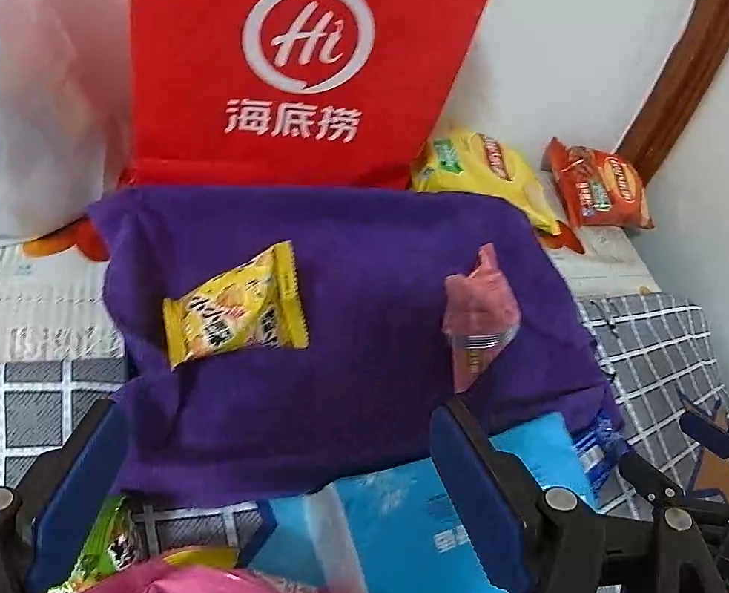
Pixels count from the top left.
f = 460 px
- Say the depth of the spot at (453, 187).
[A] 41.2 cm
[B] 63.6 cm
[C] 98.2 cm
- A
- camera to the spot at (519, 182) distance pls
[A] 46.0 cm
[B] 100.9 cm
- A
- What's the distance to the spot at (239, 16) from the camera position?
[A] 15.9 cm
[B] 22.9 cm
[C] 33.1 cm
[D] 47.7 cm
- B
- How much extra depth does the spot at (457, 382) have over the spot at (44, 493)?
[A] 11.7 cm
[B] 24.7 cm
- B
